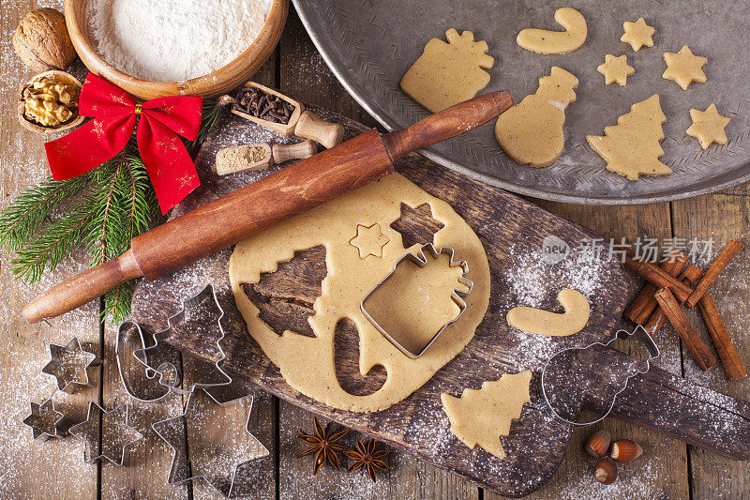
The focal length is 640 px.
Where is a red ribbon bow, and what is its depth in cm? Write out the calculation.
Position in the image: (119, 133)
Opposite edges: (44, 144), (194, 139)
Size in pixels = sqrt((194 - 44)^2 + (144 - 139)^2) = 150 px
Actual size ≈ 10.8 cm
Distance = focal length * actual size / size in pixels = 640 * 10.8 / 150 = 46.1 cm
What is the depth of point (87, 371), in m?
0.50
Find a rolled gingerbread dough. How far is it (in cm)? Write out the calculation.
Position in the image: (352, 288)
Opposite edges: (259, 342), (474, 234)
Size in pixels = sqrt((474 - 259)^2 + (342 - 234)^2) = 241 px
Actual size ≈ 17.8 cm
Distance = focal length * actual size / size in pixels = 640 * 17.8 / 241 = 47.3 cm
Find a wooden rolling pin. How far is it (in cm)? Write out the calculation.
Position in the image: (263, 204)
Opposite edges: (23, 312), (507, 95)
Size in pixels = sqrt((507 - 23)^2 + (312 - 95)^2) = 530 px
Actual size ≈ 37.5 cm
Distance = focal length * actual size / size in pixels = 640 * 37.5 / 530 = 45.3 cm
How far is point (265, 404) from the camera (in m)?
0.51
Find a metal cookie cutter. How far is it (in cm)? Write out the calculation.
Position in the image: (216, 453)
Opposite edges: (168, 418), (239, 468)
Size in pixels = sqrt((239 - 168)^2 + (468 - 418)^2) = 87 px
Actual size ≈ 6.6 cm
Distance = focal length * actual size / size in pixels = 640 * 6.6 / 87 = 48.6 cm
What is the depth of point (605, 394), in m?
0.47
